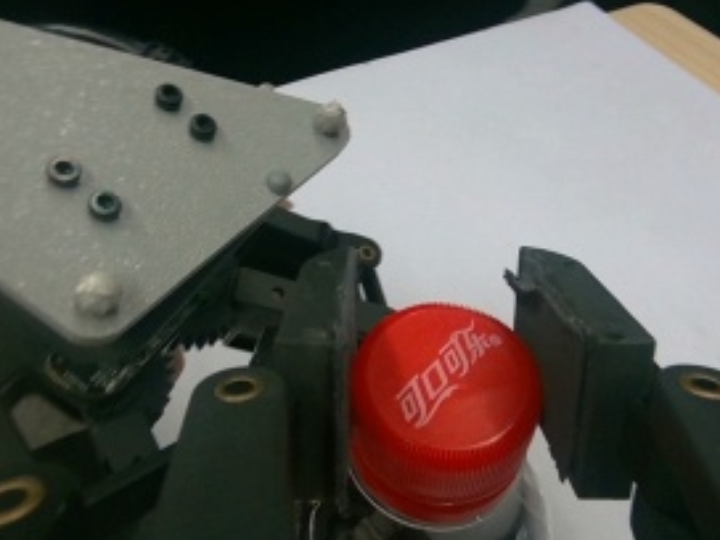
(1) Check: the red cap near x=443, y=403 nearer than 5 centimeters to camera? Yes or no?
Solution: No
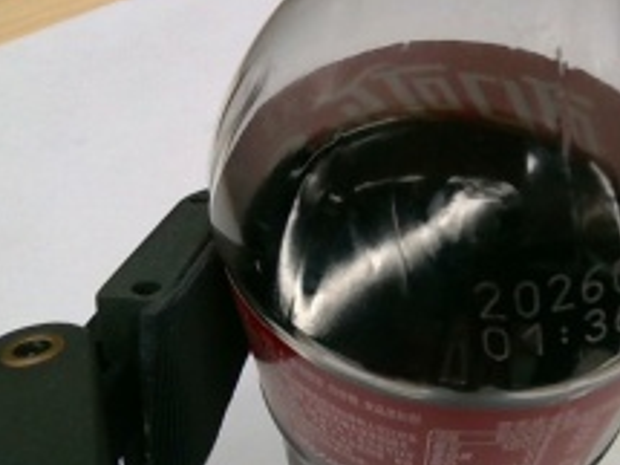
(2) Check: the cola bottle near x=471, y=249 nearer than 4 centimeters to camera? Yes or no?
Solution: No
